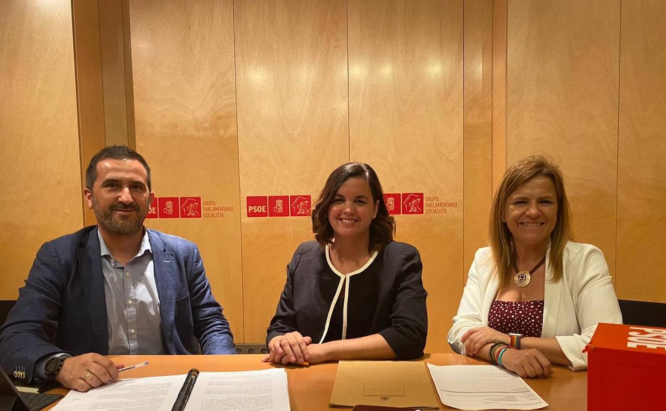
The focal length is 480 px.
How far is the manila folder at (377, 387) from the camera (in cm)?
146.2
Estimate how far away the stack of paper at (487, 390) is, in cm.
142.1
